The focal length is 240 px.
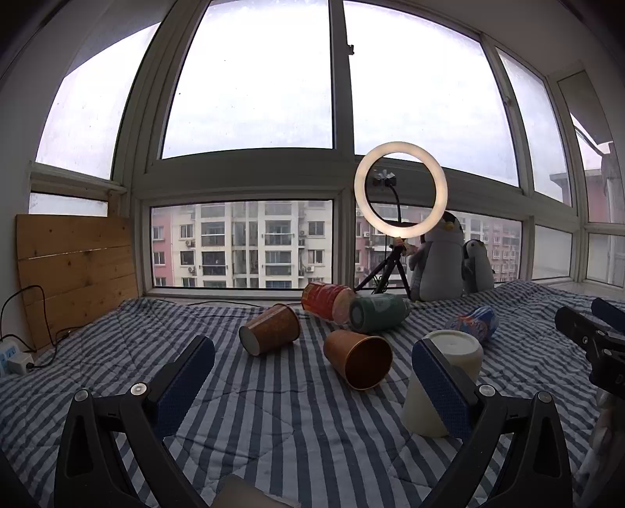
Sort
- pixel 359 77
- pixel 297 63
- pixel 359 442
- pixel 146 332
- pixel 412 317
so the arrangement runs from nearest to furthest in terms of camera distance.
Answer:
pixel 359 442 → pixel 146 332 → pixel 412 317 → pixel 297 63 → pixel 359 77

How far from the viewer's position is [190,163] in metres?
0.639

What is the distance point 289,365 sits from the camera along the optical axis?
34.1 centimetres

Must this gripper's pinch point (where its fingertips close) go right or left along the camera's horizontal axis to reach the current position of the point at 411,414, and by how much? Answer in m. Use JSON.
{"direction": "right", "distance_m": 0.098}

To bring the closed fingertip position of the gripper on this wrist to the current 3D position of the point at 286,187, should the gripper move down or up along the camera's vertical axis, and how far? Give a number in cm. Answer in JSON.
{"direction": "up", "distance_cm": 26.6}

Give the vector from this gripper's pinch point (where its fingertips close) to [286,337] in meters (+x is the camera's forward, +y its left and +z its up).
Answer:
(0.255, 0.044, -0.081)

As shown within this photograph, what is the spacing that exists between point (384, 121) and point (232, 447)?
0.944 metres

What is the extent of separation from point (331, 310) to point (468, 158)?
0.853 m

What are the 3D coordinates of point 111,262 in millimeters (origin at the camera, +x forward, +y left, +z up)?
(528, 600, 12)

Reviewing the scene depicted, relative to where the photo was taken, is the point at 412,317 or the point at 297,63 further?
the point at 297,63

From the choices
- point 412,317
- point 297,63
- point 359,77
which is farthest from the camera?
point 359,77

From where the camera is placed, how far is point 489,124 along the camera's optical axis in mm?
748

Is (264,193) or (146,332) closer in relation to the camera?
(146,332)

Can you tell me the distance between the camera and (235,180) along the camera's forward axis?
659 mm

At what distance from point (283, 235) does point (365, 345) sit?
20.82 inches

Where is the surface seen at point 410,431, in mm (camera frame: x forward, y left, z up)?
(191, -99, -169)

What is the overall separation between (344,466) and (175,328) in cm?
42.6

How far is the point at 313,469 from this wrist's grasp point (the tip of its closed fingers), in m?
0.139

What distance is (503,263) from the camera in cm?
84.9

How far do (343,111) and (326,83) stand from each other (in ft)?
0.470

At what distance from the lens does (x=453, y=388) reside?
67mm

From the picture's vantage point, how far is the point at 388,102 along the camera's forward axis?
0.712 m

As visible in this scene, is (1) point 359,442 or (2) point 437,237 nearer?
(1) point 359,442

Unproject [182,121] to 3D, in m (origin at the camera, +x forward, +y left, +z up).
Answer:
(0.638, 0.459, 0.508)

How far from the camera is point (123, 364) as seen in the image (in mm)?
265

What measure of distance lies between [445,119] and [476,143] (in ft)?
0.586

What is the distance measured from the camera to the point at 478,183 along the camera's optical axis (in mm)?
709
